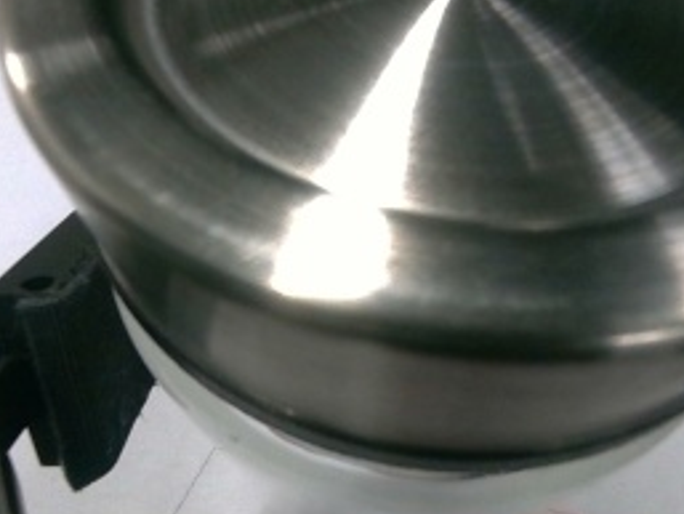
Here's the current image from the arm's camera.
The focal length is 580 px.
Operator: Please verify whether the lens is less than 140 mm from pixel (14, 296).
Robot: Yes.
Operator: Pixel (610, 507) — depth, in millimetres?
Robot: 168
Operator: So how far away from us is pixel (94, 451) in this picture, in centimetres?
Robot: 8.2
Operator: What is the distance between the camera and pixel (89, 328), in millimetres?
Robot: 79
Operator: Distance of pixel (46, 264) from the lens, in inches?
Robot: 3.2
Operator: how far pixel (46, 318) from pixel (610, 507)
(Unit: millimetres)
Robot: 166
